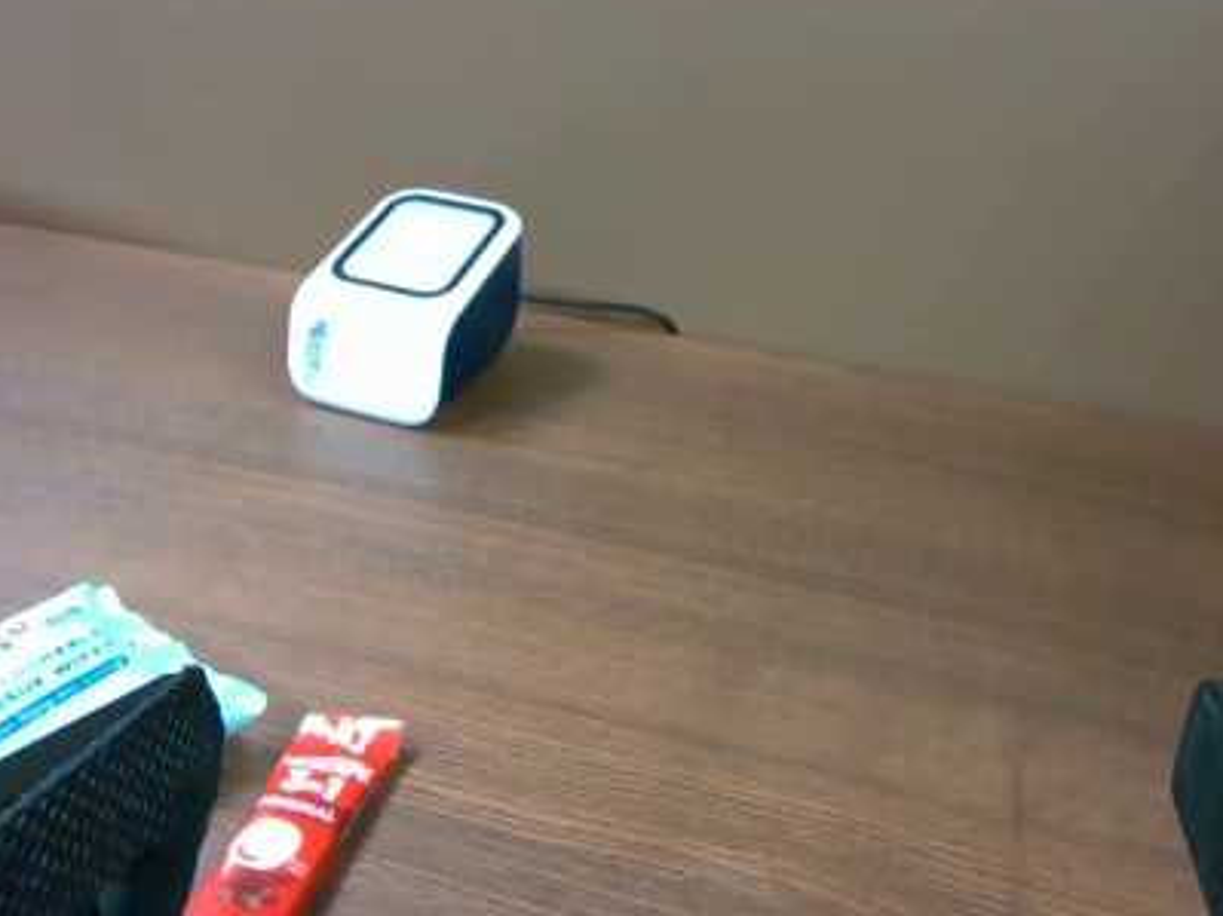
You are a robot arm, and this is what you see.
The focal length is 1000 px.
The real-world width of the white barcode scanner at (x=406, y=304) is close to 0.109 metres.
